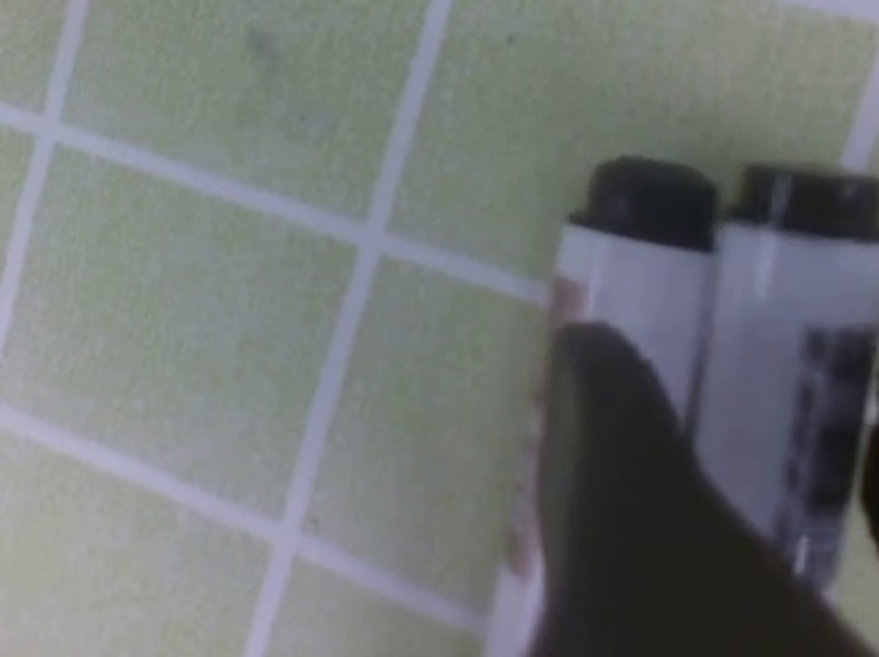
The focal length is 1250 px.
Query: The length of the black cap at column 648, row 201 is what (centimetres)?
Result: approximately 1.3 centimetres
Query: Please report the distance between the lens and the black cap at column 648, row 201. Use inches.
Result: approximately 5.3 inches
